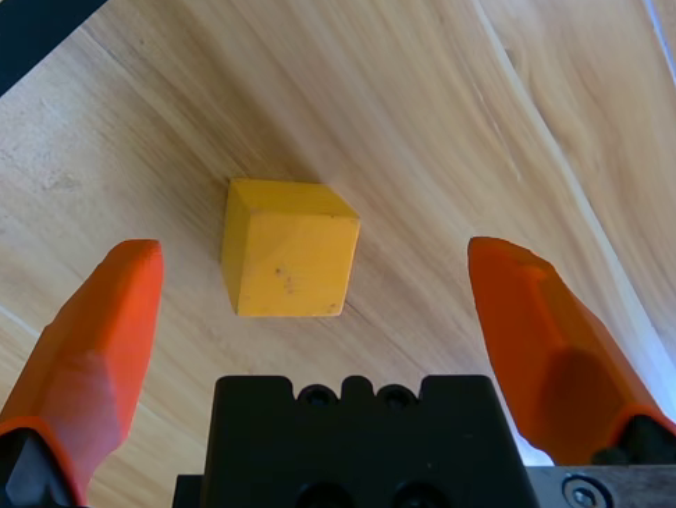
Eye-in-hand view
the yellow cube grasp width - 5 centimeters
the tape at column 3, row 34 ↔ the yellow cube at column 288, row 247 distance - 12 centimeters
range to the tape - 17 centimeters
the yellow cube depth - 19 centimeters
